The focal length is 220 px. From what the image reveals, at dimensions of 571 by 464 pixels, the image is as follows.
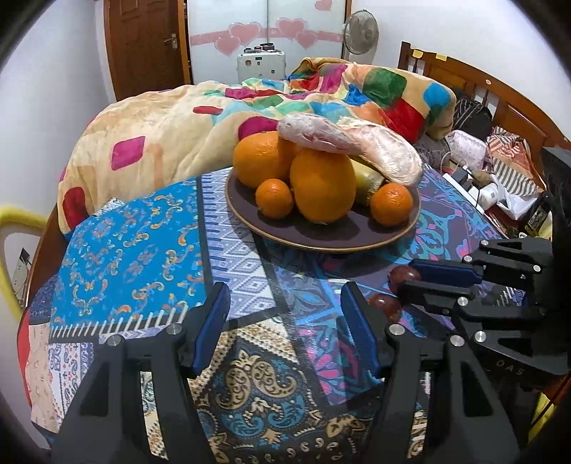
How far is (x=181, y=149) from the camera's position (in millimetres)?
390

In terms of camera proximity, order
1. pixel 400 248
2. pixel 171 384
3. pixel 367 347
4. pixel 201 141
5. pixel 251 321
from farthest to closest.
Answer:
pixel 201 141, pixel 400 248, pixel 251 321, pixel 367 347, pixel 171 384

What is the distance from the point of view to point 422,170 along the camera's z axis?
15.9 cm

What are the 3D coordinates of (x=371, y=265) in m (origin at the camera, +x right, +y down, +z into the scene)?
(0.067, 0.027, 0.161)

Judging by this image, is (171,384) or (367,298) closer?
(171,384)

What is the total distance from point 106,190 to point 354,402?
0.556 m

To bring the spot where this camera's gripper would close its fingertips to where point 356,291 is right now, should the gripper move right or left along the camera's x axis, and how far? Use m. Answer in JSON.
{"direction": "right", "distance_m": 0.036}

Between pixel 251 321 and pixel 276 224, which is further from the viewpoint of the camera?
pixel 276 224

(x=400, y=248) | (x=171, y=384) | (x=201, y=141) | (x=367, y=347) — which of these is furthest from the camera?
(x=201, y=141)

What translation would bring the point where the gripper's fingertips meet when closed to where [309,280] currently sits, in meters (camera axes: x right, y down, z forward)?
(0.017, 0.002, 0.024)

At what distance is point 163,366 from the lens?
52mm

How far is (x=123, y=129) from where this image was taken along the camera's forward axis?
40.5 cm

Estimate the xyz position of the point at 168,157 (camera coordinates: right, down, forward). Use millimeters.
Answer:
(-236, -146, 379)

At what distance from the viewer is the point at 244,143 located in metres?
0.182

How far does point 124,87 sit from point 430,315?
2.863 metres

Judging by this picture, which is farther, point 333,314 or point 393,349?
point 333,314

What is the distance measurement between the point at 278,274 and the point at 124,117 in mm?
629

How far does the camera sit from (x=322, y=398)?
0.097 meters

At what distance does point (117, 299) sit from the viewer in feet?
0.451

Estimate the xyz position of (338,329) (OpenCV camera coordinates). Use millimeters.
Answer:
(34, 64, 128)

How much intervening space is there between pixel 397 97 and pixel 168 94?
81.9cm

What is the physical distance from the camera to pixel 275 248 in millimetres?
174

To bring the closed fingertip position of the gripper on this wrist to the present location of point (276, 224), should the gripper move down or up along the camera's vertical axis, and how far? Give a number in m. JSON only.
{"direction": "up", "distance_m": 0.039}

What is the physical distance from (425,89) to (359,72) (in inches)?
10.03

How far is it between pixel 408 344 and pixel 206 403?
0.114 meters

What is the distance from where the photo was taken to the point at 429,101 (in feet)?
1.460

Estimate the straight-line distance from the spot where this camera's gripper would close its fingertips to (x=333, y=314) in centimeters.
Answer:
3.8
